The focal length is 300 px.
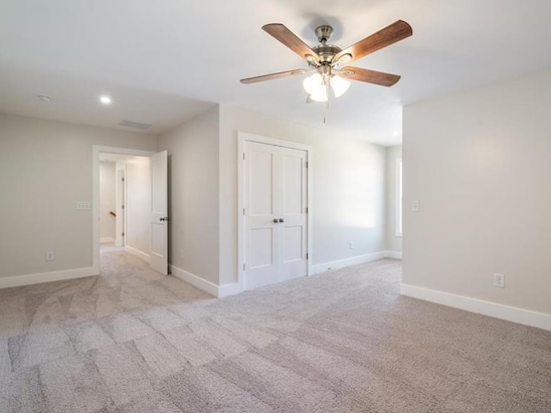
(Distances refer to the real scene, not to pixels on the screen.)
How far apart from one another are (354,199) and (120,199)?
243 inches

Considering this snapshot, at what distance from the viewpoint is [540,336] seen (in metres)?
2.48

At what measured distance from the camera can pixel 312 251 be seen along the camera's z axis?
15.6 ft

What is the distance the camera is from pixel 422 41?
86.7 inches

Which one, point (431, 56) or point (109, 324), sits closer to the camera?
point (431, 56)

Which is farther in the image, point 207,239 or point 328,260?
point 328,260

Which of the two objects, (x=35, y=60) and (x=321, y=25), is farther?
(x=35, y=60)

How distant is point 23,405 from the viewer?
1.81 meters

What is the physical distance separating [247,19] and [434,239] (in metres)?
2.95

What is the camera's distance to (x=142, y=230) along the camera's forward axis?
6310 millimetres

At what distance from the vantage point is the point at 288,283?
425cm

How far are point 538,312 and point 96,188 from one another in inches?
231

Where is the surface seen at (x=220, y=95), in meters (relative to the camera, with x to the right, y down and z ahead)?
(-0.61, -1.25, 3.45)

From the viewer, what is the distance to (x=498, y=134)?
289cm

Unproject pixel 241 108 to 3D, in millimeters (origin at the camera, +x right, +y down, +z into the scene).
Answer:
(-420, -1255, 3885)

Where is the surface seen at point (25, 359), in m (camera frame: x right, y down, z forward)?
(-1.84, 1.13, 2.34)

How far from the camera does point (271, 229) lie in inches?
168

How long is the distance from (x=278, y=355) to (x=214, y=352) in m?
0.49

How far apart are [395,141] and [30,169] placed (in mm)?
5902

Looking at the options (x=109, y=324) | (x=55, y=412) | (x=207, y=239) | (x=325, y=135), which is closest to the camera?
(x=55, y=412)

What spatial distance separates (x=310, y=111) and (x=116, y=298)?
3359mm

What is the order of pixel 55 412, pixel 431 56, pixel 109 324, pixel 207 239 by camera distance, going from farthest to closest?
pixel 207 239
pixel 109 324
pixel 431 56
pixel 55 412

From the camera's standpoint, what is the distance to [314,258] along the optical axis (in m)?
4.80
